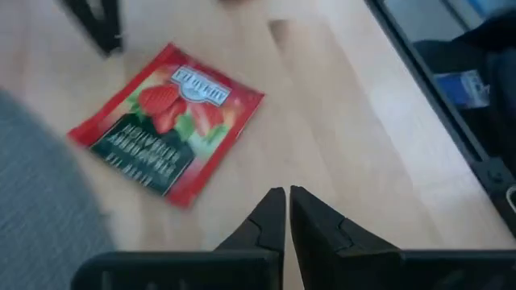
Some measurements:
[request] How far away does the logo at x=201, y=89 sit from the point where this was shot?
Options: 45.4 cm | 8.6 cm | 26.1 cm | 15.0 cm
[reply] 15.0 cm
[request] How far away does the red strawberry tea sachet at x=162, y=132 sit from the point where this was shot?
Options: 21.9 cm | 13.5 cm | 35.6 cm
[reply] 13.5 cm
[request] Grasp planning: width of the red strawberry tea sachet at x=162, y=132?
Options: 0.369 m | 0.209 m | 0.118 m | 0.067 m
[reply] 0.067 m
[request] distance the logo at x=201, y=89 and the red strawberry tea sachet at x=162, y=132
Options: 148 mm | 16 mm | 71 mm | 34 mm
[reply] 34 mm
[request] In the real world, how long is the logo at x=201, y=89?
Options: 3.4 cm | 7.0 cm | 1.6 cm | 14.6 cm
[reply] 3.4 cm
